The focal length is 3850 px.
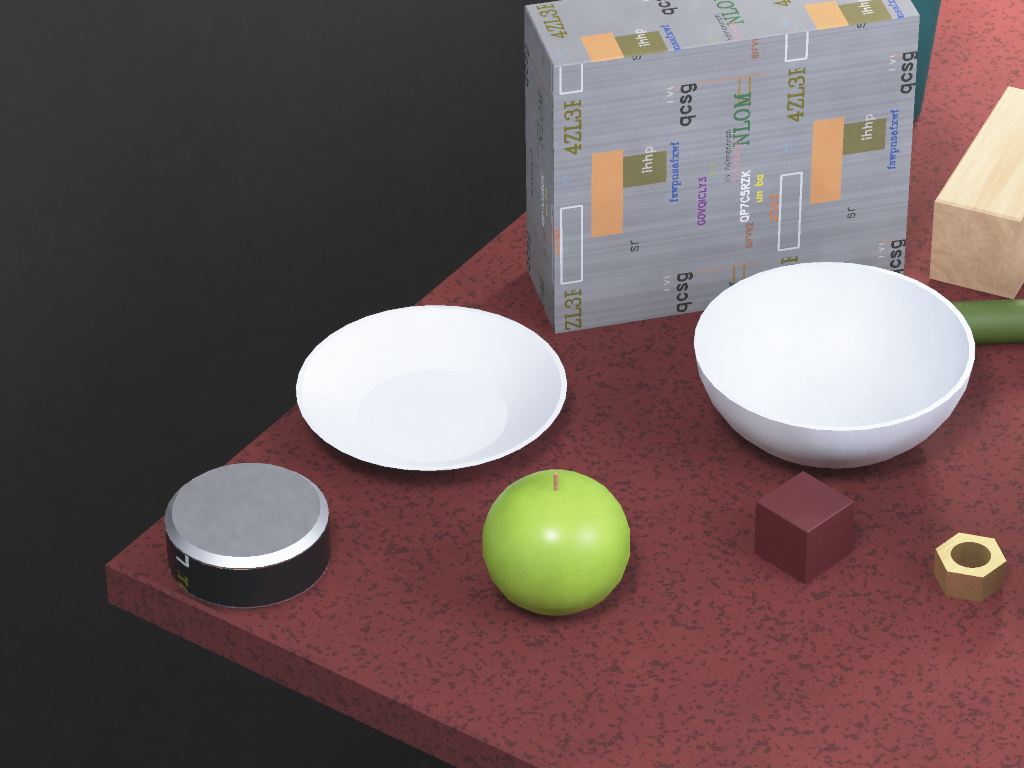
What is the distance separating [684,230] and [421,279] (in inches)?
25.75

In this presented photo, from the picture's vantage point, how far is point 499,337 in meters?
2.134

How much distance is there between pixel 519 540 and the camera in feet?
6.348

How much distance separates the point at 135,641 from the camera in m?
2.621

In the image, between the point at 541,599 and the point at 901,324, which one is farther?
the point at 901,324

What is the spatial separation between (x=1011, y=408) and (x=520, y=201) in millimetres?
813

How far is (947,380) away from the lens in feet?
6.838

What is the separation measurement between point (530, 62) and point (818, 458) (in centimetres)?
27.8

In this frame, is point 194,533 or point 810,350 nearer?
point 194,533

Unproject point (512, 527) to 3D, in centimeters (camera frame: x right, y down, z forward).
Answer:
(0.0, 7.2, 193.9)

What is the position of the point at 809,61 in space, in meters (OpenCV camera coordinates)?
(0.162, -0.176, 2.096)

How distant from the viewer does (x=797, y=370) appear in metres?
2.126

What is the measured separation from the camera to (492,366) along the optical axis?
2130mm

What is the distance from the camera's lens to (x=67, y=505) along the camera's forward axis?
249.3 cm

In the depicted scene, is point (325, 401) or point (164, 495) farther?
point (164, 495)

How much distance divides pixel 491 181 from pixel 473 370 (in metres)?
0.697

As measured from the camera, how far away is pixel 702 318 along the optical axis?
208.4 centimetres
